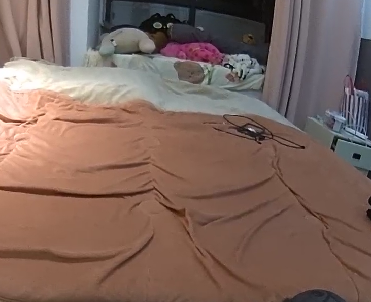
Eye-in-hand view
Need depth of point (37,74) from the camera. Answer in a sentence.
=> Point (37,74) has a depth from the camera of 1.38 m.
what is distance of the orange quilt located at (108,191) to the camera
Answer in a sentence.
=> The camera sees the orange quilt located at (108,191) at a depth of 0.61 m.
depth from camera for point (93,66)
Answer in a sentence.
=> Point (93,66) appears at a camera distance of 1.72 m.
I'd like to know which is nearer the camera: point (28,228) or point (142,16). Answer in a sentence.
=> Weighing point (28,228) against point (142,16) for camera distance, the nearer is point (28,228).
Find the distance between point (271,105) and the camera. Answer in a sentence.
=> Relative to the camera, point (271,105) sits at a depth of 1.99 m.
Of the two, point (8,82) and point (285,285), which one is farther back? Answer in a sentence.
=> As for point (8,82) and point (285,285), the farther away is point (8,82).
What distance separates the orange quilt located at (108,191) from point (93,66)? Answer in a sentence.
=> The distance separating the orange quilt located at (108,191) and point (93,66) is roughly 1.30 m.
